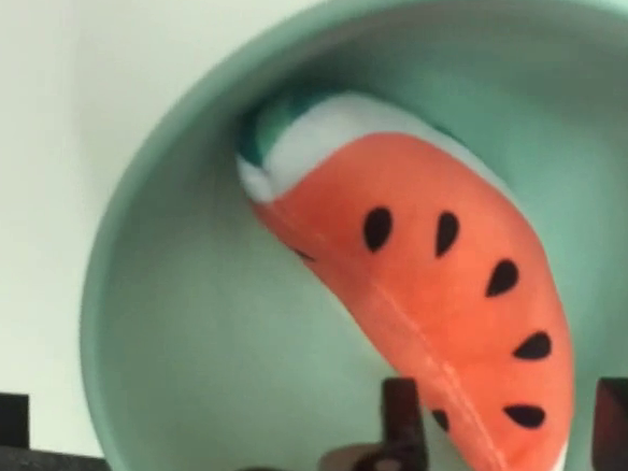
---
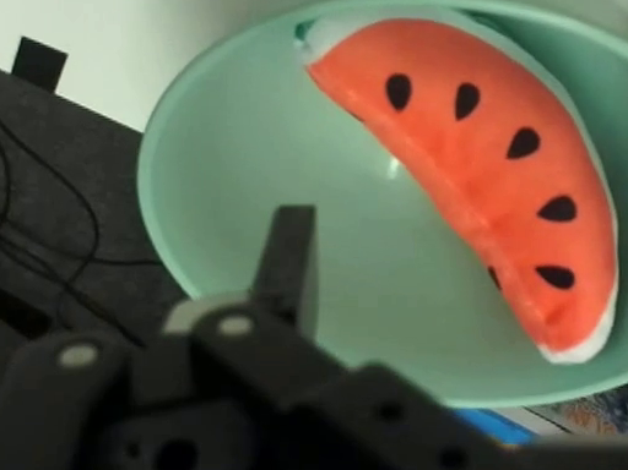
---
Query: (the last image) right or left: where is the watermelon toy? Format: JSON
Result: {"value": "right"}
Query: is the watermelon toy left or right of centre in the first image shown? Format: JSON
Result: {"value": "right"}
